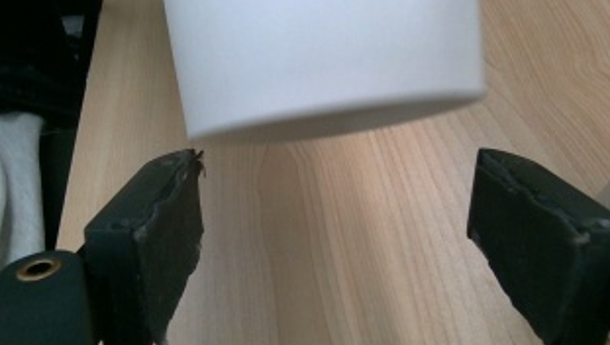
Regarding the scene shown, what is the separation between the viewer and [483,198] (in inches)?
3.77

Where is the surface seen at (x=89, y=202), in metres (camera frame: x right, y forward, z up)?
(-0.122, 0.241, -0.017)

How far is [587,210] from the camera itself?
0.07 metres

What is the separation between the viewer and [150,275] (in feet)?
0.23

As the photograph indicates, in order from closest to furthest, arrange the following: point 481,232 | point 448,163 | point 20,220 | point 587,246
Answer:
point 587,246, point 481,232, point 448,163, point 20,220

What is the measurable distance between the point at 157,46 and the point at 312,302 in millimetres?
216

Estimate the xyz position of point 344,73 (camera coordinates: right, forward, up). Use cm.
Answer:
(0.7, 8.0, 1.9)

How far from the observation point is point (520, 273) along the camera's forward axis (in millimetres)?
83

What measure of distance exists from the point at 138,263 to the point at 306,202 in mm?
150

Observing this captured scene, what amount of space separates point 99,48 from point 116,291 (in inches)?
11.66

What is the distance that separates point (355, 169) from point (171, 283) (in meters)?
0.15

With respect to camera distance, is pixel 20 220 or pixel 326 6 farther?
pixel 20 220

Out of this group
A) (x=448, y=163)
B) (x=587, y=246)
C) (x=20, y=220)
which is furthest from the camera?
(x=20, y=220)

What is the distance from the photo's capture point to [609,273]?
6.8 cm

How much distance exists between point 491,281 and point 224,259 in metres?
0.12

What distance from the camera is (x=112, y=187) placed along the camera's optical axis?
9.57 inches

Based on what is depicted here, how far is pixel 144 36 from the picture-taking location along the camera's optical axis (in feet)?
1.02

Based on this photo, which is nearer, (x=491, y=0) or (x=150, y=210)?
(x=150, y=210)

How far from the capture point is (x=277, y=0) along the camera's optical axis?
7.9 centimetres

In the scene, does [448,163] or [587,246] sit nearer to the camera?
[587,246]

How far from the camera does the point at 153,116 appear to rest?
26.6cm

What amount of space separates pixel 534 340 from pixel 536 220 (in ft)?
0.38

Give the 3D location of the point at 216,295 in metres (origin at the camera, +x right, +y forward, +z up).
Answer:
(-0.041, 0.199, -0.057)
